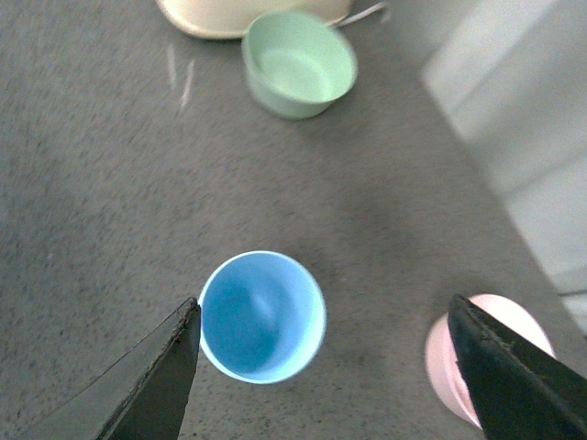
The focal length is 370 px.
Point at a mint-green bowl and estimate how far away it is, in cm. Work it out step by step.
Location: (300, 62)
Opposite edges: (244, 73), (354, 53)
Size in the image = sqrt((354 - 244)**2 + (73 - 53)**2) = 112 px
Real size ~ 12.3 cm
Depth = focal length * real size / size in the image = 370 * 12.3 / 112 = 40.6 cm
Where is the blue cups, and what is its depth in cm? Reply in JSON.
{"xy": [263, 316], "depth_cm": 30.4}
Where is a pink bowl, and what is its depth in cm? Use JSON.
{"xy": [441, 363], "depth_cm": 31.6}
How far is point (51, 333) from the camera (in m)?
0.261
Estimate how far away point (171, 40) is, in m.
0.387
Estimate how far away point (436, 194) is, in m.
0.423
